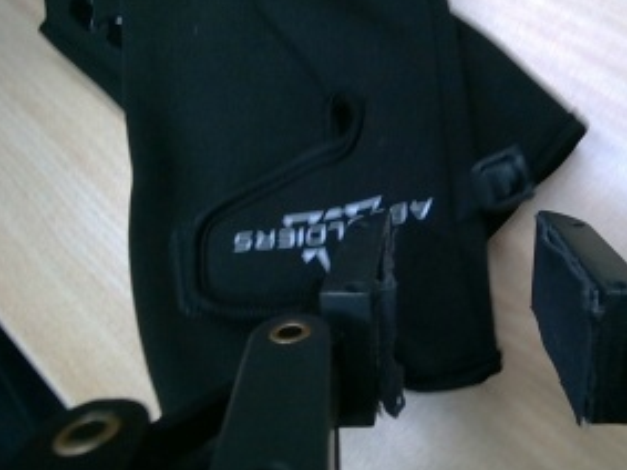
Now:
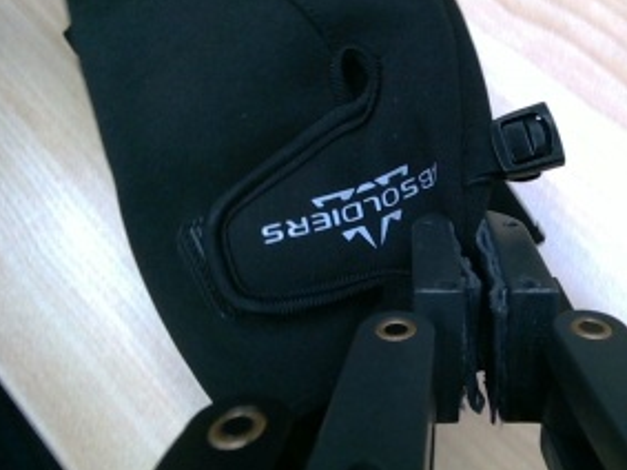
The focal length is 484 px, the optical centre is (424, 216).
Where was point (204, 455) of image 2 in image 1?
on the gripper
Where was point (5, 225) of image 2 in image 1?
[26, 220]
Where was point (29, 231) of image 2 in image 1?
[47, 223]
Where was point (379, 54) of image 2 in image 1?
moved
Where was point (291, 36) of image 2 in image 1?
moved
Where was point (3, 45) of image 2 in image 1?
[7, 47]
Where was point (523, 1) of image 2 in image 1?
out of view
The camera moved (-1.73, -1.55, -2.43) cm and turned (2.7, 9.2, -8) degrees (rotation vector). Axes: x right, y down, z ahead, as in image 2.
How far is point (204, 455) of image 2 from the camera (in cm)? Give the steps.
Same point in image 1: it moves with the camera, so can't triangulate
Depth by eye ≈ 5.0 cm
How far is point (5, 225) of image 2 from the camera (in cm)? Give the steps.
Same point in image 1: (26, 220)
Lens distortion: small
Without the rotation = (26, 220) rotated by (-2.7, -9.2, 8) degrees = (-122, 175)
Shift in x = -122 - 5 = -127 px
Pixels from centre = -122 - 424 = -546 px
Depth = (focal length · move right - pixels from centre · move ahead) / shift = (484 · (-1.73) - (-546) · (-2.43)) / (-127) = (-837.32 - 1326.78) / (-127) = -2164.1 / (-127) = 17.0 cm
